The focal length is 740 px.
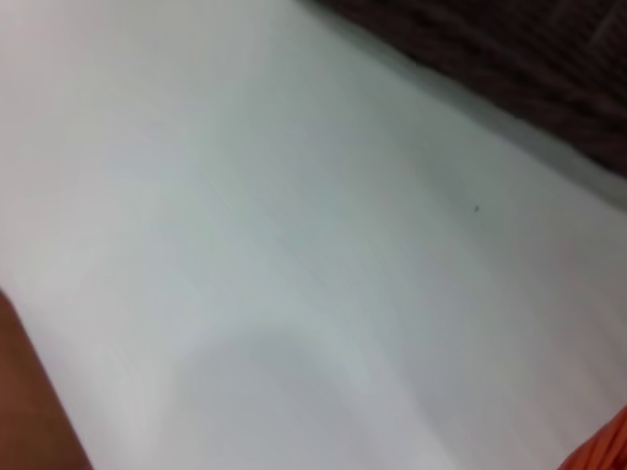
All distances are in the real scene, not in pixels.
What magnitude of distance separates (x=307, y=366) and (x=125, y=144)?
0.474 feet

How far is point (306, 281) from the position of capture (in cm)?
32.2

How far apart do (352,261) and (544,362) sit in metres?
0.09

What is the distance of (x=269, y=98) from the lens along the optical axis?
1.179ft

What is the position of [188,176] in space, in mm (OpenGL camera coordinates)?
(-59, 28, -353)

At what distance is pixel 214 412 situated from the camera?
0.31m

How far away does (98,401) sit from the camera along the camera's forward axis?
0.32 meters

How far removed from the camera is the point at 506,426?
0.28 meters

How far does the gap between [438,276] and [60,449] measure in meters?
0.17

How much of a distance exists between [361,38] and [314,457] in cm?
19.5

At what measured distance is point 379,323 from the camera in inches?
12.18

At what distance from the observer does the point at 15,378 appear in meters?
0.33

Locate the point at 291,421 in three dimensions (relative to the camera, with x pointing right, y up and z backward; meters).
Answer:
(-0.009, -0.075, -0.303)

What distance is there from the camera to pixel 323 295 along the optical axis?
319 millimetres

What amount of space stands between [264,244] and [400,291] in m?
0.07

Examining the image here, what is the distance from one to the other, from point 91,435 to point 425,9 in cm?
21.7

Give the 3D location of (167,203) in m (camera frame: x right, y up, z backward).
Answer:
(-0.068, 0.015, -0.350)

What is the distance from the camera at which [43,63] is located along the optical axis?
0.40 m
